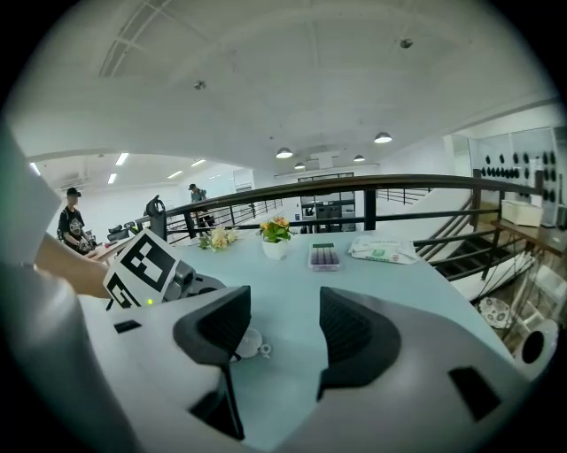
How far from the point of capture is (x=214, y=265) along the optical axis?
45.2 cm

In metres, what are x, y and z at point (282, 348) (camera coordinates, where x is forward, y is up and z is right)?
(0.162, -0.191, -0.003)

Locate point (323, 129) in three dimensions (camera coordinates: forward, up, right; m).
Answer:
(4.004, 3.302, 1.386)

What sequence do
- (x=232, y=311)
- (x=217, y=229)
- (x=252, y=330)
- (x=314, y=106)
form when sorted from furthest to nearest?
(x=314, y=106) → (x=217, y=229) → (x=252, y=330) → (x=232, y=311)

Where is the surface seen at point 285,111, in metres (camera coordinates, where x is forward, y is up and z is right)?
(3.170, 3.250, 0.049)

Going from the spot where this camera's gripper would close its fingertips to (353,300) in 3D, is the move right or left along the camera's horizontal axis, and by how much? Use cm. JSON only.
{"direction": "right", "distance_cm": 4.9}

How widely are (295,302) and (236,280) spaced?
0.190m

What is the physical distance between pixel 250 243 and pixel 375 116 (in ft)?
16.701

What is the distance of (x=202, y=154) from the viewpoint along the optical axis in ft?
9.941

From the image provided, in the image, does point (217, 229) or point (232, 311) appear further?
point (217, 229)

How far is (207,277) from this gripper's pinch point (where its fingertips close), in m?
0.150

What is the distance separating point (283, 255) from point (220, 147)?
13.505 ft

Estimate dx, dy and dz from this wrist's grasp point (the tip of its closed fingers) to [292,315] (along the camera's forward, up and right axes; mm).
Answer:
(117, -120, 24)

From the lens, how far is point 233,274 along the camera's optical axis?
38.6cm

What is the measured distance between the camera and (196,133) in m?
2.414

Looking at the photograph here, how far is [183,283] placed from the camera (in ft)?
0.458

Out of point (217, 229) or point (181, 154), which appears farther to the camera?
point (181, 154)

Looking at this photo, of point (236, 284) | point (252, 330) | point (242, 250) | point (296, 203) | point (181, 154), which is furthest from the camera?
point (296, 203)

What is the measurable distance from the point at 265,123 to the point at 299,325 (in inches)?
184.07

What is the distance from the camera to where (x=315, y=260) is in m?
0.361

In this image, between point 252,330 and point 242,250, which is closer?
point 252,330

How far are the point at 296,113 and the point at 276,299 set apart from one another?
4.624 meters

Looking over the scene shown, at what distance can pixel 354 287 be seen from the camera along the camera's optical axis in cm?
26.7

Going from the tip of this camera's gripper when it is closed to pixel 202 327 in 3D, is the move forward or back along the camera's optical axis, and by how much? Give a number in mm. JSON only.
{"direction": "back", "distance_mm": 64}

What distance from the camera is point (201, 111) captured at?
2.080 meters

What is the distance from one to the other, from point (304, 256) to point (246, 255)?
22.8 cm

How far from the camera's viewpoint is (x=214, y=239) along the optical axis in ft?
1.928
